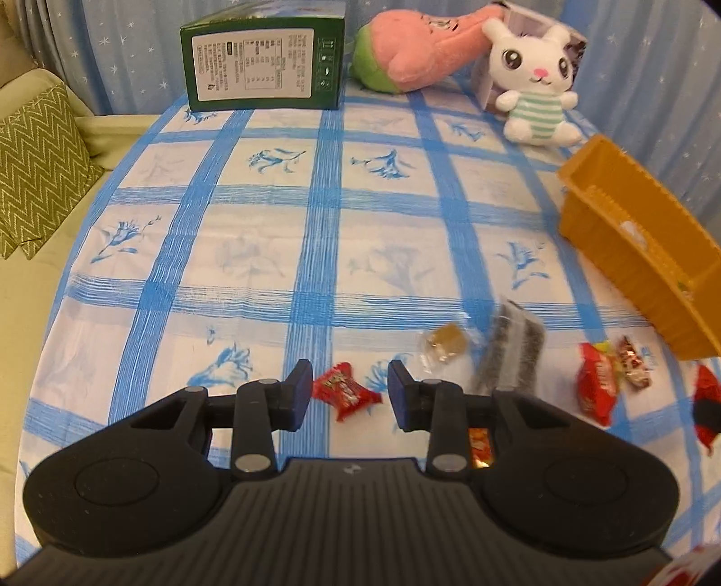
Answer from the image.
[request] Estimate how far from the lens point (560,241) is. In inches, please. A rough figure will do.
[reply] 11 in
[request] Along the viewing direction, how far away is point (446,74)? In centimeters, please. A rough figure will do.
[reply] 42 cm
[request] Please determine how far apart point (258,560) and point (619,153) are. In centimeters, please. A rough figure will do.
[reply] 50 cm
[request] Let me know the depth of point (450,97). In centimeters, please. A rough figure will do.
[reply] 46 cm
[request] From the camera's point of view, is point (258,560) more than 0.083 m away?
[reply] No
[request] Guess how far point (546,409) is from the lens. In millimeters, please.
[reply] 76 mm
